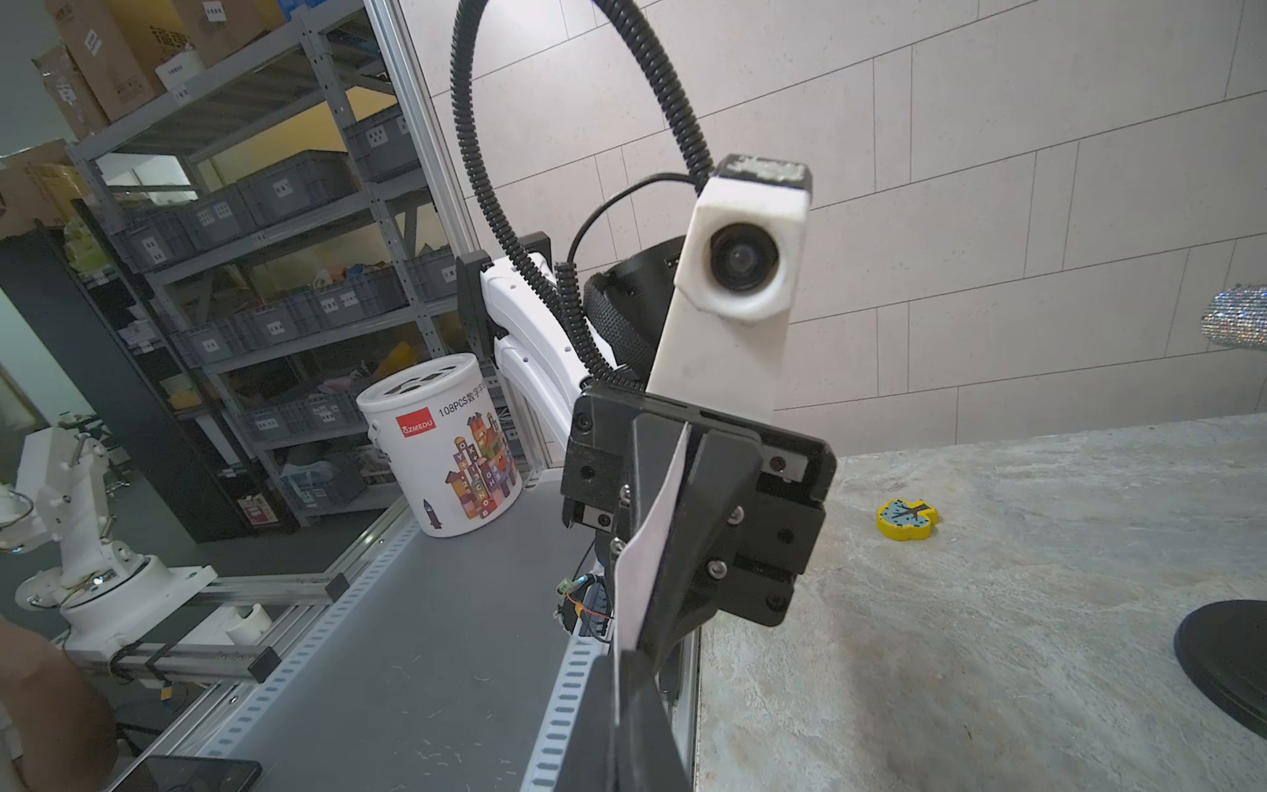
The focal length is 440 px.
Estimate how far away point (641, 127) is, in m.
0.573
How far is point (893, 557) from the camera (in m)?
0.450
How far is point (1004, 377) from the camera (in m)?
0.584
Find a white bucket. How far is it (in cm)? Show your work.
Pixel: (429, 410)
Edge pixels: (411, 367), (472, 530)
Size in pixels = √((472 - 411)² + (530 - 367)²) = 174 px
True size ≈ 26.4 cm
Distance = focal length · true size / size in pixels = 440 · 26.4 / 174 = 66.8 cm
